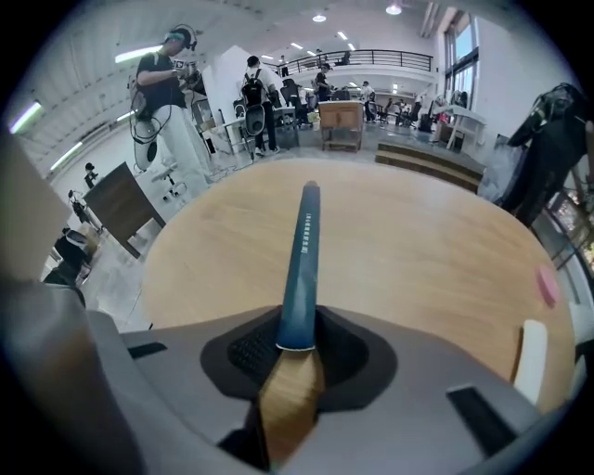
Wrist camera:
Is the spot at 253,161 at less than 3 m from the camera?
yes
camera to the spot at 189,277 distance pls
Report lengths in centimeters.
15.6 cm
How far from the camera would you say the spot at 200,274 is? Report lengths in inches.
6.3 in
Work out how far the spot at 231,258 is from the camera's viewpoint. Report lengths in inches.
6.7 in
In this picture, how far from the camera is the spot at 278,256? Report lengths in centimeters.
16.4 cm
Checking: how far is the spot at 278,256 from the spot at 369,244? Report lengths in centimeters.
11.0 cm
